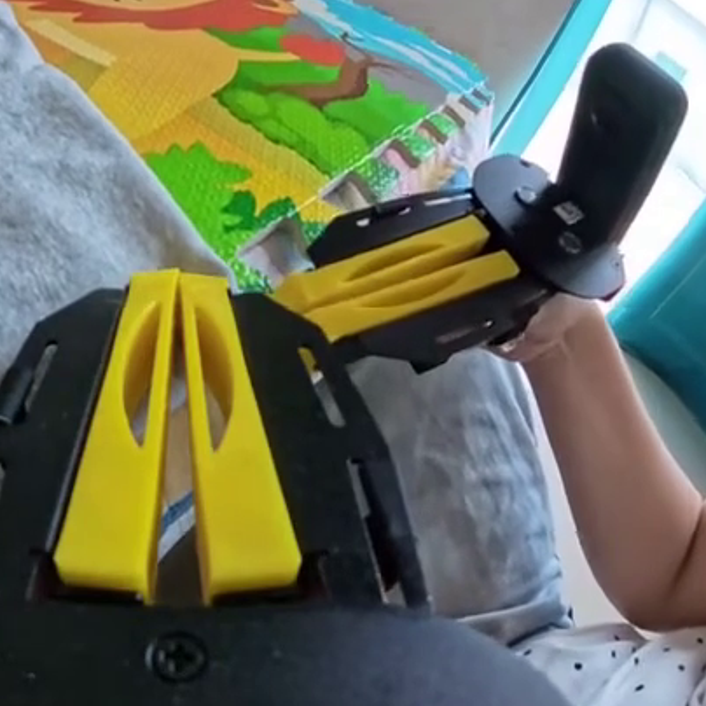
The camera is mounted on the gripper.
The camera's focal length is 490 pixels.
Prompt: Of the two, point column 151, row 691 and point column 37, row 292, which one is farther back? Answer in a sentence.
Response: In this photo, of point column 151, row 691 and point column 37, row 292, the more distant one is point column 37, row 292.

Prompt: what depth is point column 311, row 549 at
Answer in a sentence.
Response: Along the camera's viewing axis, point column 311, row 549 is 7.0 cm out.

Prompt: I want to know how far point column 317, row 498 is from the camera. Answer in a sentence.
Response: The camera sees point column 317, row 498 at a depth of 7.6 cm.

Prompt: Distance from camera: which is greater, point column 222, row 86 or point column 254, row 198? Answer in a sentence.
Response: Between point column 222, row 86 and point column 254, row 198, the greater distance from the camera belongs to point column 222, row 86.

Prompt: Report the point-to-point distance between point column 37, row 292 and point column 100, row 245. Answer in a sentence.
Response: Point column 37, row 292 and point column 100, row 245 are 3.6 cm apart.

Prompt: i need the depth for point column 100, row 245
Answer in a sentence.
Response: Looking through the camera, point column 100, row 245 is about 17.7 cm away.

